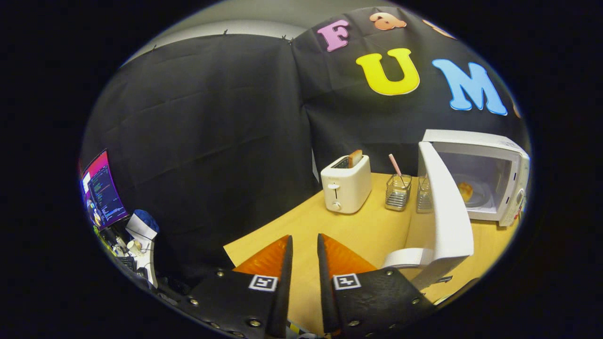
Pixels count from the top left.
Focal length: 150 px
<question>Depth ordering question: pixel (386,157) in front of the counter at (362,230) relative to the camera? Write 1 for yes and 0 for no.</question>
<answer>0</answer>
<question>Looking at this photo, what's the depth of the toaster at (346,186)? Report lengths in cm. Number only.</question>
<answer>42.9</answer>
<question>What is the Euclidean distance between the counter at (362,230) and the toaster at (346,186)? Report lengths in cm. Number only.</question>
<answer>15.5</answer>
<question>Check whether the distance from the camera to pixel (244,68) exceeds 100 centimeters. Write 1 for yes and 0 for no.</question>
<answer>0</answer>
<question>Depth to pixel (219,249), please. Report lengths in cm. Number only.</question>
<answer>67.2</answer>
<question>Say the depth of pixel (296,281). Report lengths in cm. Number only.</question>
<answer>26.3</answer>
